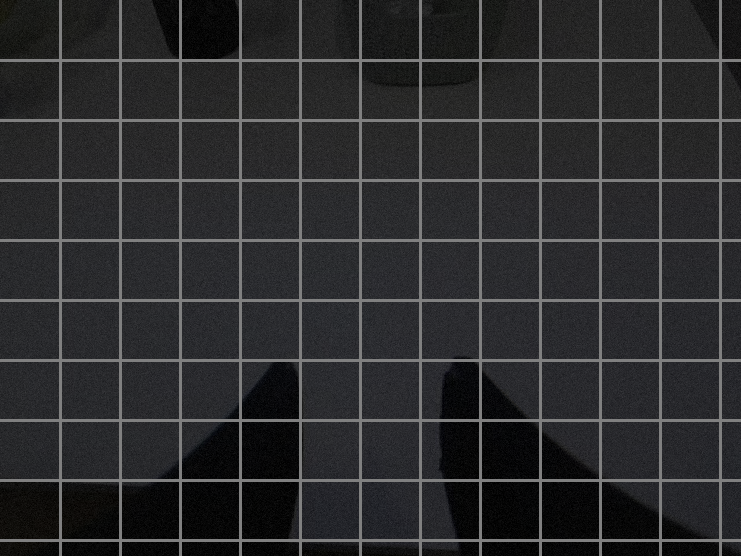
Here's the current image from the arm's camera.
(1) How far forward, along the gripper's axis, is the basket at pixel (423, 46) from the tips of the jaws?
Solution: That'd be 0.429 m.
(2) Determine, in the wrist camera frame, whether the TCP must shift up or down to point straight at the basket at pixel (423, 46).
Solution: I'd say up.
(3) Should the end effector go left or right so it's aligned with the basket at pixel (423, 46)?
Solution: The answer is right.
